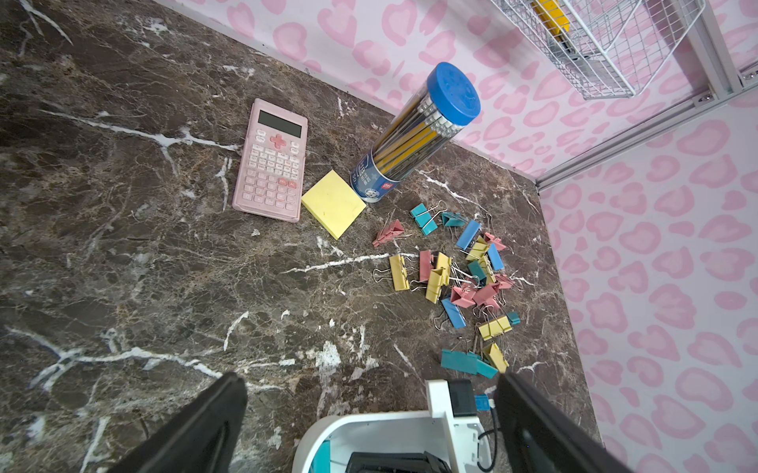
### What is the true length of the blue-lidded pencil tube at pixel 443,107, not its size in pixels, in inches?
8.1

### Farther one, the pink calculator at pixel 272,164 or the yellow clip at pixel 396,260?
yellow clip

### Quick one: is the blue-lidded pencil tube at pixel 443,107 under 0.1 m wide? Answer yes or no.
Yes.

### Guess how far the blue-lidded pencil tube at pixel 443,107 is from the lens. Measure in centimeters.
27.7

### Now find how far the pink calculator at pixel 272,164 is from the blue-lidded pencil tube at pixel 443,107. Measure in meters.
0.224

